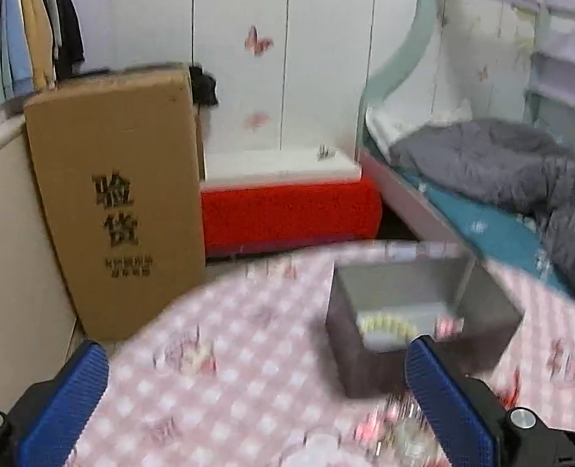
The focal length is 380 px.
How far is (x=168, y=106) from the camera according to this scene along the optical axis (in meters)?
0.820

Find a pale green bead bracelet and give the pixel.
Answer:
(385, 326)

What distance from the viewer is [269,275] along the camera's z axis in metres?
0.390

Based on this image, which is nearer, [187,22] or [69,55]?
[69,55]

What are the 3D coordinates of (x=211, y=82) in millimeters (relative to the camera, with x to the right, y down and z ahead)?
(-272, -556, 1286)

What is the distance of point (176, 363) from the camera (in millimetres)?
284

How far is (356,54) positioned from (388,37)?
0.612ft

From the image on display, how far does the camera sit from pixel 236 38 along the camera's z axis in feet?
4.582

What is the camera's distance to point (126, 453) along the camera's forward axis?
207 mm

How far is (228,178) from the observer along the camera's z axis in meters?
1.387

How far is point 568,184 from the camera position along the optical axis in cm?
91.8

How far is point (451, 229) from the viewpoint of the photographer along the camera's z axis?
1.109 metres

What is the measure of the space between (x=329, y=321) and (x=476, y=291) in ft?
0.462

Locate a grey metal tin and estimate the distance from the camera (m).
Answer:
(352, 348), 0.252 m

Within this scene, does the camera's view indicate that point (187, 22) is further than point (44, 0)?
Yes

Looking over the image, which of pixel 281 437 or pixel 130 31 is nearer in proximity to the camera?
pixel 281 437

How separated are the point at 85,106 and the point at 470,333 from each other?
877 mm

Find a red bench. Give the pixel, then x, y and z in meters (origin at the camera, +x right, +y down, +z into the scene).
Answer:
[291, 219], at (0.015, -0.054, 1.474)

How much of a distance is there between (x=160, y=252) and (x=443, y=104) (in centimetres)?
153.3

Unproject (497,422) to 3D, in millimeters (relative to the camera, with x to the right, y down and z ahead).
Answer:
(46, 40, 64)

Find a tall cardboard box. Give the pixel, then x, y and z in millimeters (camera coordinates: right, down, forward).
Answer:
(120, 207), at (-439, -70, 924)
